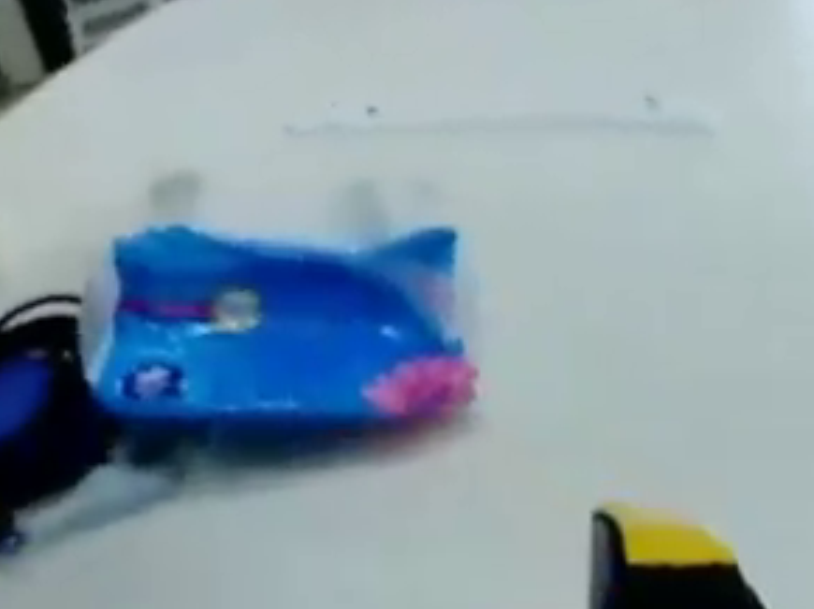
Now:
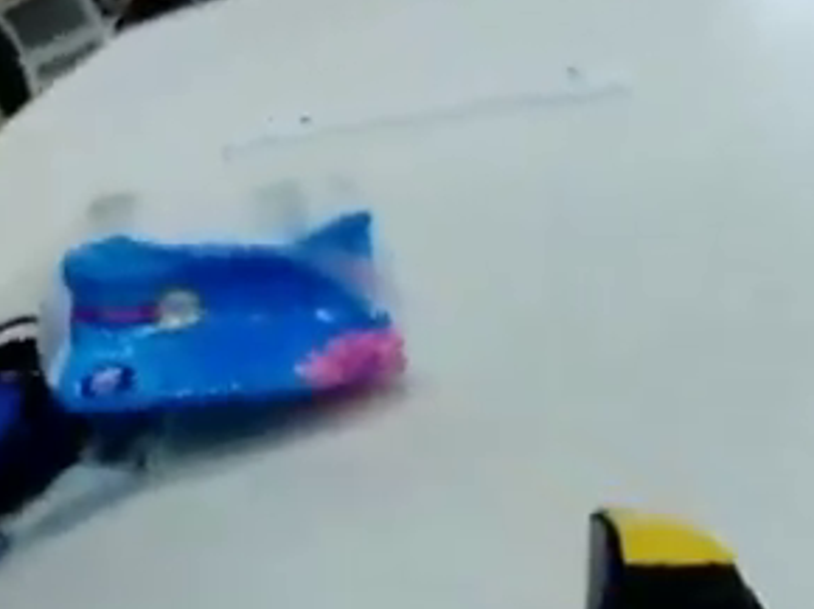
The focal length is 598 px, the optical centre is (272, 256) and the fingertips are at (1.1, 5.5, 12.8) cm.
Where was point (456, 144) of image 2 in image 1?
[531, 159]
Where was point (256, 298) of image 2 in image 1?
[318, 306]
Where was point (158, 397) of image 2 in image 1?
[208, 408]
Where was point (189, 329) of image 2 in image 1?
[246, 333]
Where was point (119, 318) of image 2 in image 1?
[171, 313]
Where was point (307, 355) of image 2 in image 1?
[374, 377]
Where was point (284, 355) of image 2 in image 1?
[348, 374]
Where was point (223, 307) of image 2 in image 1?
[282, 311]
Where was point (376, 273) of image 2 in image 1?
[454, 296]
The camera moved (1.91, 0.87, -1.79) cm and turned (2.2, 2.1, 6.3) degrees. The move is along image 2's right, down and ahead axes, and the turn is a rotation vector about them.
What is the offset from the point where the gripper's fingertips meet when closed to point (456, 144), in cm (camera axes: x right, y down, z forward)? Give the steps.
Same point in image 1: (531, 159)
Lens distortion: too large to triangulate
Depth by eye ≈ 34.4 cm
Right of the camera ≈ 11.0 cm
Down from the camera ≈ -6.7 cm
Offset = (right, down, depth) - fingertips = (11.0, -6.7, 34.4) - (1.1, 5.5, 12.8) = (9.9, -12.2, 21.6) cm
Would the fingertips close on that exact spot? no
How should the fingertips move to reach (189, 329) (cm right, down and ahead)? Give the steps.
Same point in image 1: (246, 333)
Lens distortion: small
With the camera's turn undone = (246, 333) rotated by (-2.2, -2.1, -6.3) degrees = (234, 360)
Disparity in x = 234 - 189 = 45 px
Pixels from centre = 234 - 272 = -38 px
Depth = (focal length * move right - pixels from centre * move ahead) / disparity = (598 * 1.91 - (-38) * (-1.79)) / 45 = (1142.18 - 68.02) / 45 = 1074.16 / 45 = 23.9 cm
Right of the camera = (x - centre x) * depth / focal length = (189 - 272) * 23.9 / 598 = -3.3 cm
Down from the camera = (y - centre y) * depth / focal length = (329 - 256) * 23.9 / 598 = 2.9 cm
Offset = (right, down, depth) - fingertips = (-3.3, 2.9, 23.9) - (1.1, 5.5, 12.8) = (-4.4, -2.6, 11.1) cm
Would the fingertips close on that exact spot? no
